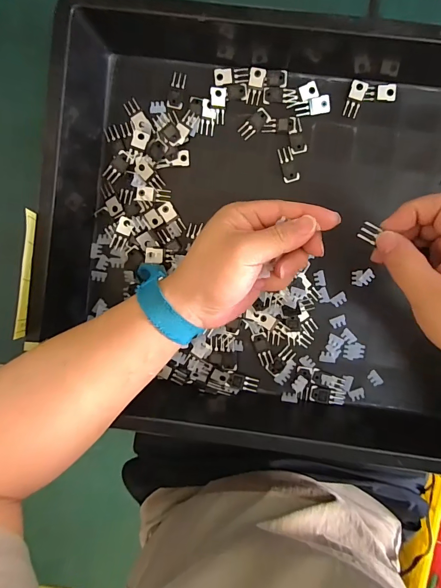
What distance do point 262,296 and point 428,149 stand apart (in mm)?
218

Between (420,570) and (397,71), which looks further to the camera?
(420,570)

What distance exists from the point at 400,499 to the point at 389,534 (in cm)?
4.8

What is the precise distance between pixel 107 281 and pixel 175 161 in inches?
5.68

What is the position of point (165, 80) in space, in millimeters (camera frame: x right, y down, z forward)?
(-56, -217, 340)

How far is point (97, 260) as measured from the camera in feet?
1.24

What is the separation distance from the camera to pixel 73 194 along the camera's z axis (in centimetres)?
36.3

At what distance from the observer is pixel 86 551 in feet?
4.55

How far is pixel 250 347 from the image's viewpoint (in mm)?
375

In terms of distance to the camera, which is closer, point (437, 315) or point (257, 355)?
point (437, 315)

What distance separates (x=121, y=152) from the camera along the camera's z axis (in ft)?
1.15

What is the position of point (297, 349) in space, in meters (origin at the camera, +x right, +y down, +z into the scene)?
(0.081, 0.056, 0.370)

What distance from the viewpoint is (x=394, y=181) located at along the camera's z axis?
323 millimetres

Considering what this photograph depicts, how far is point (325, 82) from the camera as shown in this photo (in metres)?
0.32

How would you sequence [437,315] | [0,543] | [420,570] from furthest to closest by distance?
[420,570] → [0,543] → [437,315]

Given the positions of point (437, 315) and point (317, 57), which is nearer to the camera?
point (437, 315)

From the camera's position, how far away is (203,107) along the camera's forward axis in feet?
1.10

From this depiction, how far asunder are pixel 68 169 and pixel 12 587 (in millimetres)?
325

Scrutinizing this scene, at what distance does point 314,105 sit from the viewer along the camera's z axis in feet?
1.07

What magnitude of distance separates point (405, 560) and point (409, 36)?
1311 mm

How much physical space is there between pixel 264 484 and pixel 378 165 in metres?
0.37

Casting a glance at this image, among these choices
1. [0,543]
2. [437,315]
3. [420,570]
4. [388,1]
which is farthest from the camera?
[420,570]

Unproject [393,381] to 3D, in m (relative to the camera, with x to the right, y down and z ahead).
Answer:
(0.183, 0.091, 0.368)
